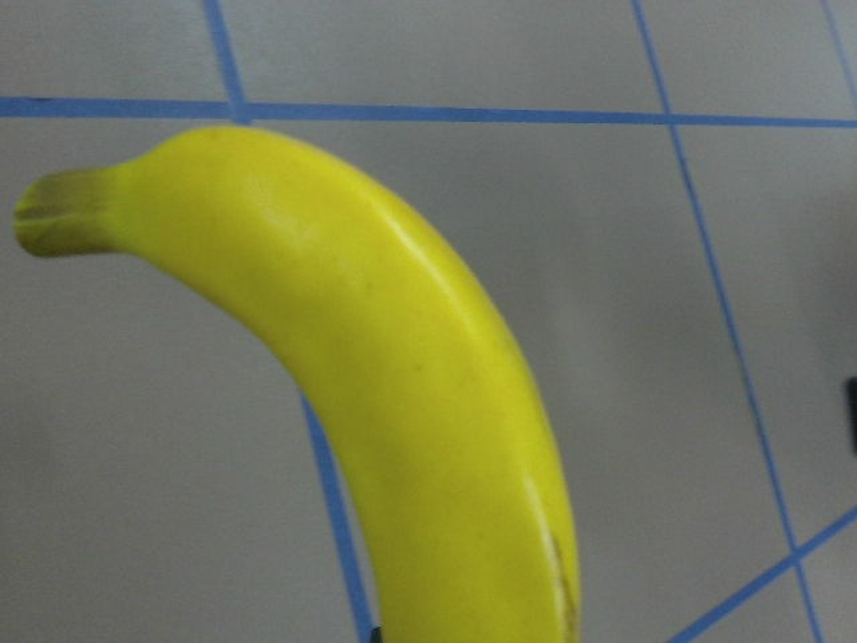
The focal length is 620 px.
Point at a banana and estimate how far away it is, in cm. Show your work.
Position in the image: (406, 361)
Opposite edges: (149, 151), (578, 620)
Size in pixels = sqrt((578 - 149)^2 + (620 - 151)^2) = 636 px
True size: about 11.3 cm
Depth = focal length * true size / size in pixels = 620 * 11.3 / 636 = 11.0 cm
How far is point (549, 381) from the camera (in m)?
0.431
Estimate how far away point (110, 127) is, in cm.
31.1
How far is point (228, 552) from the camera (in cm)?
30.6
